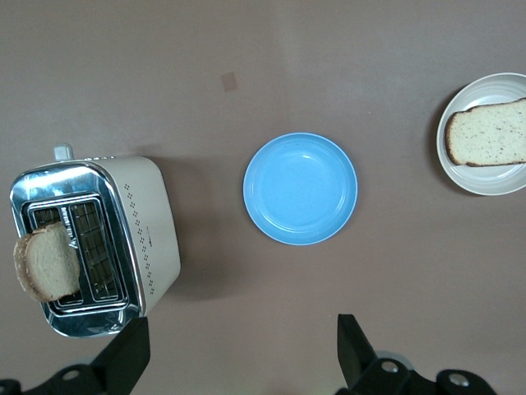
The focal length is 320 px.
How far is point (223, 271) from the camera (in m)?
0.62
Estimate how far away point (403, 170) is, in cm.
56.6
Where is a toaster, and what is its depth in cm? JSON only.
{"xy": [110, 202], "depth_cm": 41.7}
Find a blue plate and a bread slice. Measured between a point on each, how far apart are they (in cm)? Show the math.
Blue plate: at (300, 187), depth ≈ 57.3 cm
Bread slice: at (485, 135), depth ≈ 52.8 cm
Gap in the image plane ≈ 31.7 cm
Depth gap = 57.3 − 52.8 = 4.5 cm
Straight-line distance = √(gap in the image plane² + depth gap²) = √(31.7² + 4.5²) = 32.0 cm
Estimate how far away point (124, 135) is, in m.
0.58
